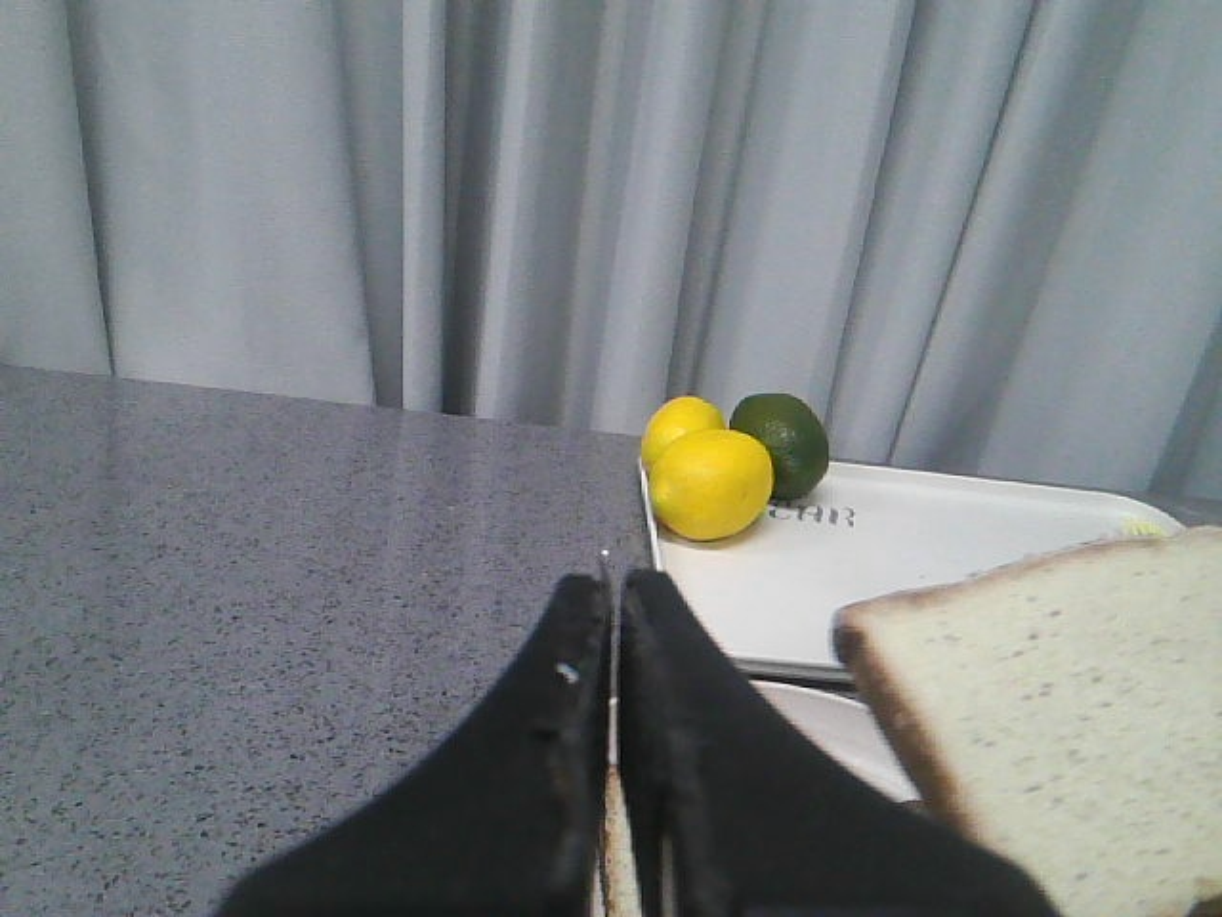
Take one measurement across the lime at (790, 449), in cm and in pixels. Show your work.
True size ~ 7.4 cm
Edges: (757, 393), (812, 487)
Apparent size = sqrt((812 - 757)**2 + (487 - 393)**2) = 109 px
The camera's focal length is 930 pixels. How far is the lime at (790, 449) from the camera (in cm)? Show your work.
Depth = focal length * true size / apparent size = 930 * 7.4 / 109 = 63.1 cm
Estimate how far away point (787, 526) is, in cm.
59.5
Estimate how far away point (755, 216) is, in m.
0.704
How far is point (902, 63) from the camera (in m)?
0.643
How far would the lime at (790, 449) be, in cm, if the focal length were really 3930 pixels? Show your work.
Depth = focal length * true size / apparent size = 3930 * 7.4 / 109 = 266.8 cm
